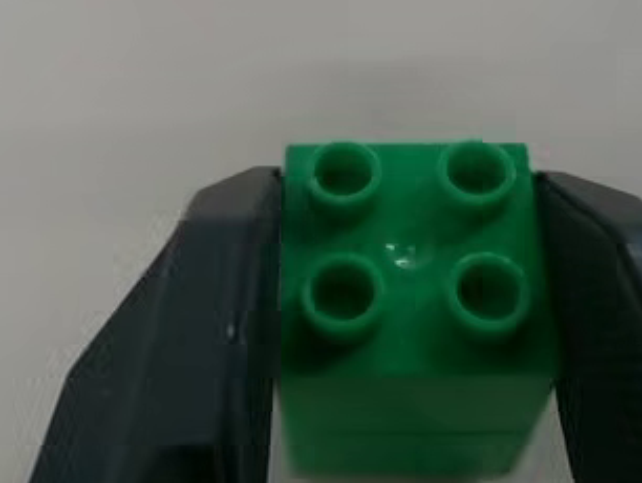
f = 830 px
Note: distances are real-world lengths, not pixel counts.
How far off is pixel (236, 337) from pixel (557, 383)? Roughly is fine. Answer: Around 4 centimetres.
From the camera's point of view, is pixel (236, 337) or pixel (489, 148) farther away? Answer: Pixel (489, 148), by depth.
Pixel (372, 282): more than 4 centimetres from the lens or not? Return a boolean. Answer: True
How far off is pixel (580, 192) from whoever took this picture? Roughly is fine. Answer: Estimated at 8 centimetres.
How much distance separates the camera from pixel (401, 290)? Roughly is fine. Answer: About 9 centimetres.
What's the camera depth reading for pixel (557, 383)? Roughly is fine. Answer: 9 centimetres.
